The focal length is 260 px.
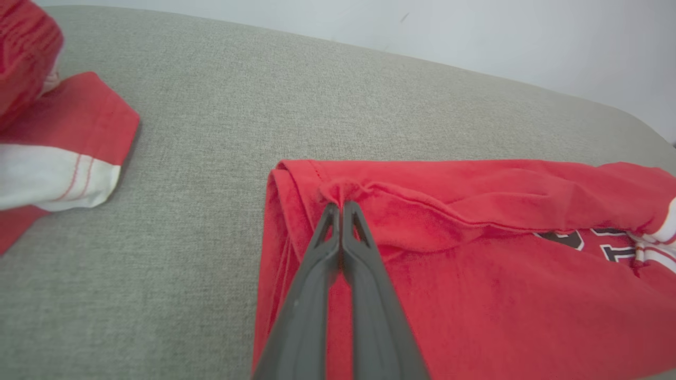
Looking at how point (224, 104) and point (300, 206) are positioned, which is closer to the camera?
point (300, 206)

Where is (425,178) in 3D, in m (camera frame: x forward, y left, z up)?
(0.154, -0.054, 0.002)

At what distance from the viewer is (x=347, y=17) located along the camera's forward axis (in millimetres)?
446

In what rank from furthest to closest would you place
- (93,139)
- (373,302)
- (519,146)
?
(519,146) > (93,139) > (373,302)

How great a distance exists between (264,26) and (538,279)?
496 millimetres

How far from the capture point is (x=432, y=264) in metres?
0.134

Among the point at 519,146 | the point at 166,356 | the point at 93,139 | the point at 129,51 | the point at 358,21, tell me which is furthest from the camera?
the point at 358,21

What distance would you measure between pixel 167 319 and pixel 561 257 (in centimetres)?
21.6

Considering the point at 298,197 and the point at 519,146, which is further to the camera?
the point at 519,146

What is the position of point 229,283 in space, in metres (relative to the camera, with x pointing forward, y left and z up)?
(0.113, 0.047, -0.045)

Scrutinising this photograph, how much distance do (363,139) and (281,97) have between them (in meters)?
0.071

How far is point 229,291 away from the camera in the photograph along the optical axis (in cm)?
11.2

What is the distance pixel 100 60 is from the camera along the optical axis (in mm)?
185

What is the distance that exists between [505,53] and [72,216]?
2.335 ft

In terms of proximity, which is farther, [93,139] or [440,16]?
[440,16]

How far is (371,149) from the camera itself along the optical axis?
181 mm

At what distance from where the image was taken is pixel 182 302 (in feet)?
0.348

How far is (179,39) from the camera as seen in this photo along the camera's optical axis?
225 mm

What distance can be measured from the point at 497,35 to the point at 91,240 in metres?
0.671

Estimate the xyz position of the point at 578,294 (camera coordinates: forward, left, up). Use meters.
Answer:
(0.141, -0.140, -0.065)

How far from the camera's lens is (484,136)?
0.226m

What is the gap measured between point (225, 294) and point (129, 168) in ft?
0.281

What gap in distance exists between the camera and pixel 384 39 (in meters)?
0.481
